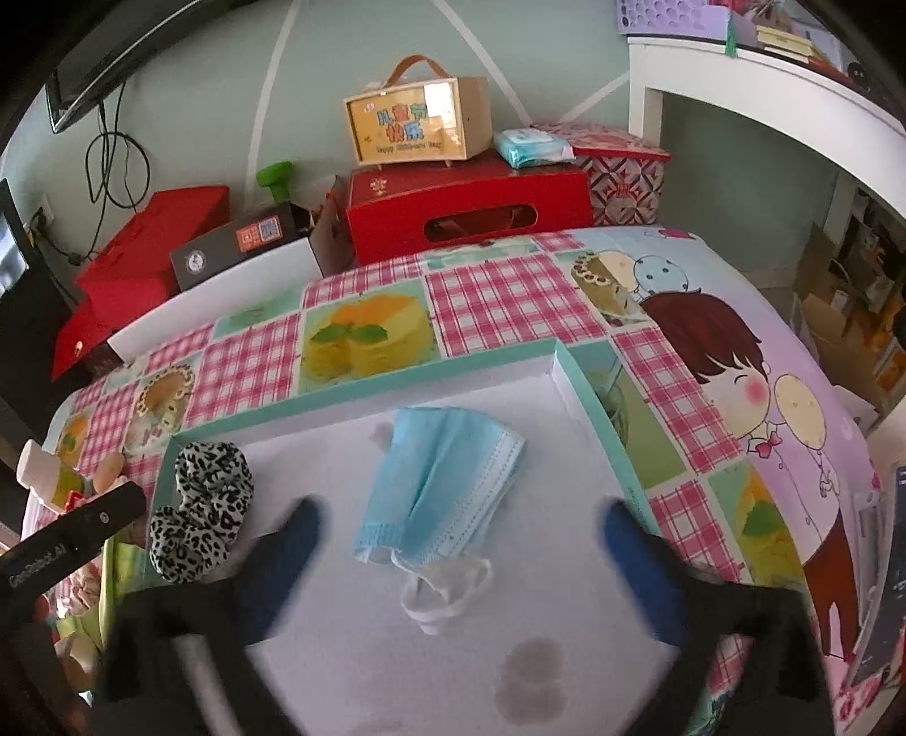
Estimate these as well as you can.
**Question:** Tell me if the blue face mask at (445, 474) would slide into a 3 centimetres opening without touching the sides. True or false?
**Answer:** false

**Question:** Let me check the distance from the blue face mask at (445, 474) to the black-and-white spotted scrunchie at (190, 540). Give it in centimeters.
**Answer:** 15.4 centimetres

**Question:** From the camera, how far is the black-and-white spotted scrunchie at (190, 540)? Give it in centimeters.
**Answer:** 14.1 centimetres

